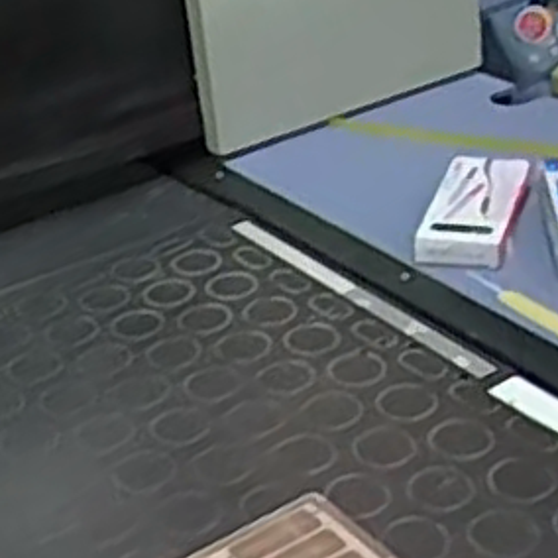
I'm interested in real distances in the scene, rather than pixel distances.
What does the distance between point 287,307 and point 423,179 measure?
0.758ft

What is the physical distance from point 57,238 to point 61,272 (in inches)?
3.84

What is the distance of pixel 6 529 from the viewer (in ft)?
2.51

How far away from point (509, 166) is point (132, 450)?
1.639 ft

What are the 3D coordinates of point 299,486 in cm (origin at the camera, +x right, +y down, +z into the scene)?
(1.3, 13.2, 77.6)

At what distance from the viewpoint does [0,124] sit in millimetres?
1579

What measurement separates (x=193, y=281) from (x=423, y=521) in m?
0.36

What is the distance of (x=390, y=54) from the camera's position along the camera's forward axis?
4.701ft

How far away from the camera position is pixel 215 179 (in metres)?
1.22

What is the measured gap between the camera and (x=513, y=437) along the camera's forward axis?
809 mm

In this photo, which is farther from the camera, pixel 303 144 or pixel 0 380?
pixel 303 144

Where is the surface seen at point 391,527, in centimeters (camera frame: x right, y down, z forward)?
(6.9, 15.1, 74.0)

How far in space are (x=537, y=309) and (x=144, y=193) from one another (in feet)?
1.45

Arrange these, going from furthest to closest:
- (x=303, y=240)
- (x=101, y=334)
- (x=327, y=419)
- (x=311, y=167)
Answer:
1. (x=311, y=167)
2. (x=303, y=240)
3. (x=101, y=334)
4. (x=327, y=419)

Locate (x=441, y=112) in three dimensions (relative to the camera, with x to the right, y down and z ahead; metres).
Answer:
(0.193, -0.198, 1.442)

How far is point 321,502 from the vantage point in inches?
29.88

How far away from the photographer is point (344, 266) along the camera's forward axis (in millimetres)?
1041

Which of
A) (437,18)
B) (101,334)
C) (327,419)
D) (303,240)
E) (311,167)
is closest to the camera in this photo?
(327,419)

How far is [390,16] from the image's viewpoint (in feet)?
4.62

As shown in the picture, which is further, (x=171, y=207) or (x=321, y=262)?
(x=171, y=207)

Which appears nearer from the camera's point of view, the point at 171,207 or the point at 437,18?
the point at 171,207

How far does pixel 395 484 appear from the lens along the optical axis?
771 millimetres

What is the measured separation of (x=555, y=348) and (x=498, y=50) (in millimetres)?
1071
